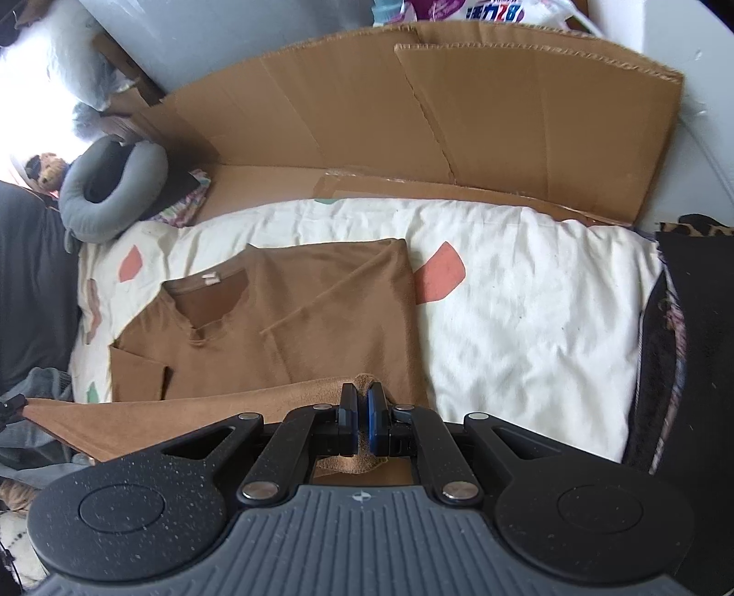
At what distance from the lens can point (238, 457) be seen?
7.0 cm

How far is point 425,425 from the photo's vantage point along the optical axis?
8.7cm

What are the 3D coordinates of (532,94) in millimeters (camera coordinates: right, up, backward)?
(141, 178, -213)

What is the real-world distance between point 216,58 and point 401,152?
1.145 ft

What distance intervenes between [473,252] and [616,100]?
0.721ft

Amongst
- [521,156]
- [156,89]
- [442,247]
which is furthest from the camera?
[156,89]

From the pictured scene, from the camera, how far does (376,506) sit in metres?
0.05

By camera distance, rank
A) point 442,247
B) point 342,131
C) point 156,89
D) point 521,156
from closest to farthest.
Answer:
point 521,156 → point 442,247 → point 342,131 → point 156,89

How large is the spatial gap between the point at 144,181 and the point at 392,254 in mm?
557

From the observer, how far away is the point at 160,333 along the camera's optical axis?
19.32 inches

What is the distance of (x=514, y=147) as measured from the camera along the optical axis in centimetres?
29.4

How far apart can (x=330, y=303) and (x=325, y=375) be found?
8.2 cm

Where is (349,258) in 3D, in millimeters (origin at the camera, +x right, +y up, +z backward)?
(-15, 59, -395)

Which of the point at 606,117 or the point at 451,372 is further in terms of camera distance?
the point at 451,372

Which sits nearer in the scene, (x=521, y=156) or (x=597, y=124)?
(x=597, y=124)

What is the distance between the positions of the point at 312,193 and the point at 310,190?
0.01 m

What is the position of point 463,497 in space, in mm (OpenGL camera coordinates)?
(18, -34, -53)

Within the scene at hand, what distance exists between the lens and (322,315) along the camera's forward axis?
38.4cm

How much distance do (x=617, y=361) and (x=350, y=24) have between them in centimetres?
50.1

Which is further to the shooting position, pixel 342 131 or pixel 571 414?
pixel 342 131

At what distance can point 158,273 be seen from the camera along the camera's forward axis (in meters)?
0.55

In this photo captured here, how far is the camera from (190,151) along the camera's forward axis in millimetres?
662

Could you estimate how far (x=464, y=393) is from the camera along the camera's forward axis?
301 mm
